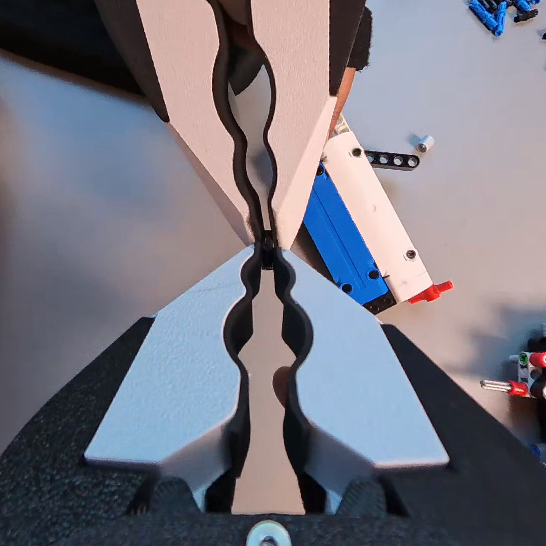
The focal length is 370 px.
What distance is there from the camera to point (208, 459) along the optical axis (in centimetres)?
6.8

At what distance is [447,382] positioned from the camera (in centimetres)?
7.8

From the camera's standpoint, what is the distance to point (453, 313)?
22.0cm

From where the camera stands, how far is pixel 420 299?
0.211 meters

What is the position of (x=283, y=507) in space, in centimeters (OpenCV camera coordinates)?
(0.5, 12.0, 18.7)

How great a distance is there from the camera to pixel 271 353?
0.203 meters

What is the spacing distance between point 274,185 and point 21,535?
120 mm

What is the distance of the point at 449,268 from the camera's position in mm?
225

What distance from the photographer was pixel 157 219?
0.694 ft

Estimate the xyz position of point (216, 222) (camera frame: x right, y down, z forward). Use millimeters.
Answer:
(-32, -28, 215)

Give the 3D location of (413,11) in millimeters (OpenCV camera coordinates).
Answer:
(96, -177, 261)

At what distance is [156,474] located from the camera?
0.061 metres

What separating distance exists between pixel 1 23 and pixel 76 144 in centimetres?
7.2

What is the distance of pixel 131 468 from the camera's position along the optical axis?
0.062m
